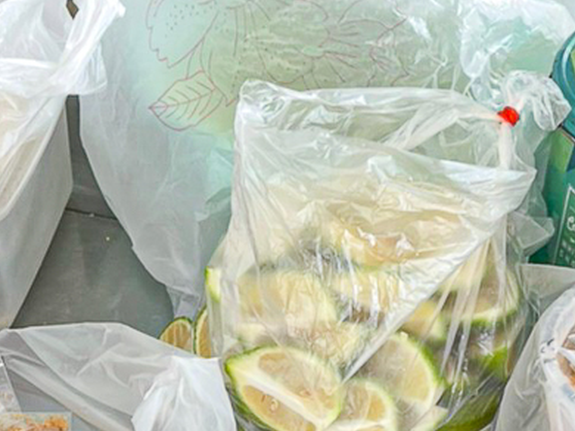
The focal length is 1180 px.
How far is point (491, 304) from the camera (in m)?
0.693
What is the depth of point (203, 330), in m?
0.758
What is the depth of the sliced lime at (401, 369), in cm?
67.6
